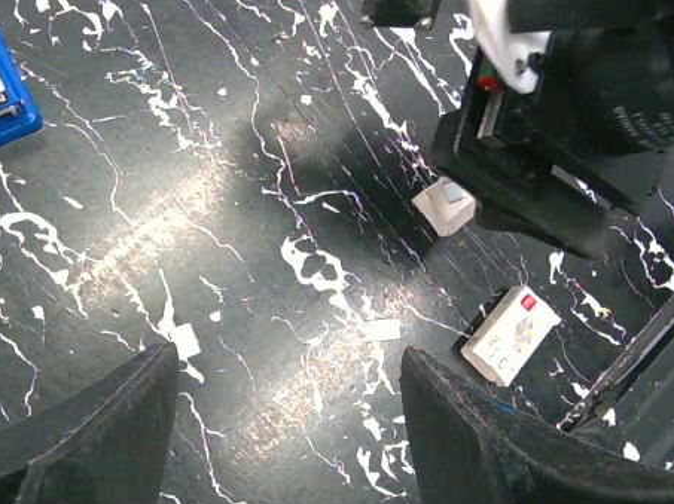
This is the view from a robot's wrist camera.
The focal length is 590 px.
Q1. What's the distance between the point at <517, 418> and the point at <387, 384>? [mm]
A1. 248 mm.

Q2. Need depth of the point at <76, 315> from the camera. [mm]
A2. 291 mm.

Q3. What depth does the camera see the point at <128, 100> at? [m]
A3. 0.313 m.

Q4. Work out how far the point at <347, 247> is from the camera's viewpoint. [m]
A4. 0.342 m.

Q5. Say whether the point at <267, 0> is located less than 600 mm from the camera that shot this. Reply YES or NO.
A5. YES.

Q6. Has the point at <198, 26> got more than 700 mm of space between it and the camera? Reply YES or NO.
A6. NO.

